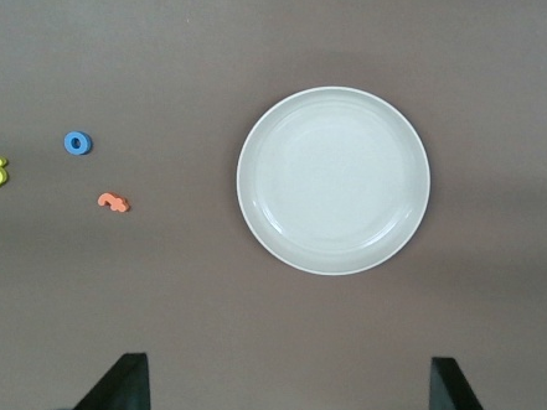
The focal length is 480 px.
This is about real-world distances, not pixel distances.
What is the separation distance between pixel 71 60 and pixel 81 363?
358mm

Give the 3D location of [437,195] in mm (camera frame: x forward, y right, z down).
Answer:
(500, 176, -11)

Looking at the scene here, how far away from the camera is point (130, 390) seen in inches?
5.60

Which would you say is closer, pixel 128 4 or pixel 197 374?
pixel 128 4

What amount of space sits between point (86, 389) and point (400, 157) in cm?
47.4

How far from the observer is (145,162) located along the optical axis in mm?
536

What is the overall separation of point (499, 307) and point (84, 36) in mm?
535

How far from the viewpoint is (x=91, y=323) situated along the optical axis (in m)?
0.60

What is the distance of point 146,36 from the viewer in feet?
1.64

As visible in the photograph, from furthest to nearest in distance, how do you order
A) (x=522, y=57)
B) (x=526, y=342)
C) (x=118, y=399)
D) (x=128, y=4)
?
1. (x=526, y=342)
2. (x=128, y=4)
3. (x=522, y=57)
4. (x=118, y=399)

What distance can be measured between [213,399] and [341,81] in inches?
16.08

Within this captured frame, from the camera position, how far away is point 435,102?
0.48m

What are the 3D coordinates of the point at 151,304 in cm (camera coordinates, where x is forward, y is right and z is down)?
(57.9, -13.9, 11.5)

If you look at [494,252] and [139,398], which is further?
[494,252]

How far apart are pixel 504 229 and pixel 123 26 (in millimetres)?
454

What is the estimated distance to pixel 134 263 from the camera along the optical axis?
1.866ft

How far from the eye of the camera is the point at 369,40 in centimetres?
47.1

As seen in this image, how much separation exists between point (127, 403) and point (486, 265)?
46.4 cm

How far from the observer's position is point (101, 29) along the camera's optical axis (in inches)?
19.91

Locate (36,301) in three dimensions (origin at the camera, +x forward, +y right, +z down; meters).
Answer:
(0.599, -0.277, 0.114)

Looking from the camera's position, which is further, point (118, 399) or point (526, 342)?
point (526, 342)

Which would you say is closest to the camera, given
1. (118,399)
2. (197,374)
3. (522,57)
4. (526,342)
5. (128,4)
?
(118,399)

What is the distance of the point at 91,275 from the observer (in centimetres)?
58.0
